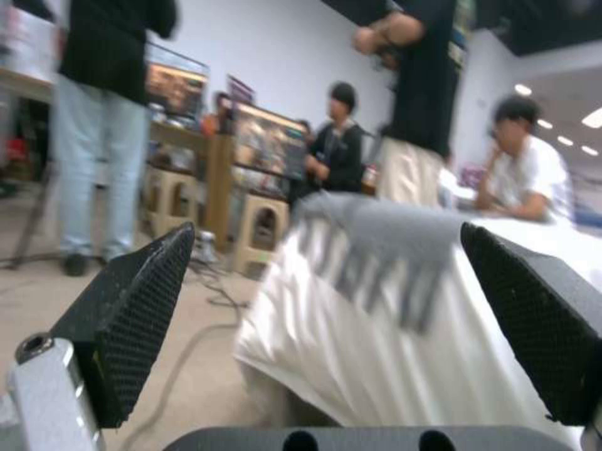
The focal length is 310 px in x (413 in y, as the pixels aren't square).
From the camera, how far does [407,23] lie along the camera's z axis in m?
0.97

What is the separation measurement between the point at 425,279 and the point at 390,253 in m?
0.06

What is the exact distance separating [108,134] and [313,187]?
110.0 cm

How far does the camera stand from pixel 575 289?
7.9 centimetres

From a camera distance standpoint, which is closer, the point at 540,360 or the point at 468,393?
the point at 540,360

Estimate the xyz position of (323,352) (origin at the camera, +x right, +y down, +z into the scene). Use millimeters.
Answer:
(31, 145, 462)

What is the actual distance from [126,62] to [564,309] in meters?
1.47

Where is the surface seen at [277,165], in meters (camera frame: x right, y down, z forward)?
(-0.142, -0.255, 1.749)

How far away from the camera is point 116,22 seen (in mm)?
1186

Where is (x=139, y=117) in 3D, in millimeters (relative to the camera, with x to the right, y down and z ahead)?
(-695, -344, 1305)

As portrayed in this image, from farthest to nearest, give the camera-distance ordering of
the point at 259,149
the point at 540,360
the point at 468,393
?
the point at 259,149
the point at 468,393
the point at 540,360

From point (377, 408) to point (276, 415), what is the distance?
371mm

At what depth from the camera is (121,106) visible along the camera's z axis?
125.3cm

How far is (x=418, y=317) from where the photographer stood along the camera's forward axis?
0.35 m

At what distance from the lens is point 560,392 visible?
0.08 meters

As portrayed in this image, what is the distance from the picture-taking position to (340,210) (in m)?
0.53

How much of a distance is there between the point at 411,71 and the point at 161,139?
5.329ft

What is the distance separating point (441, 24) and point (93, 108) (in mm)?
1309

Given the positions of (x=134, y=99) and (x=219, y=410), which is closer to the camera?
(x=219, y=410)

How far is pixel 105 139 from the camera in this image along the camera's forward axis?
4.184ft

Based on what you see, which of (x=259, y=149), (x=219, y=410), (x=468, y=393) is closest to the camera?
(x=468, y=393)

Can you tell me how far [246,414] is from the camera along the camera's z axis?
78.9cm

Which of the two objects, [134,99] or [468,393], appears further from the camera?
[134,99]
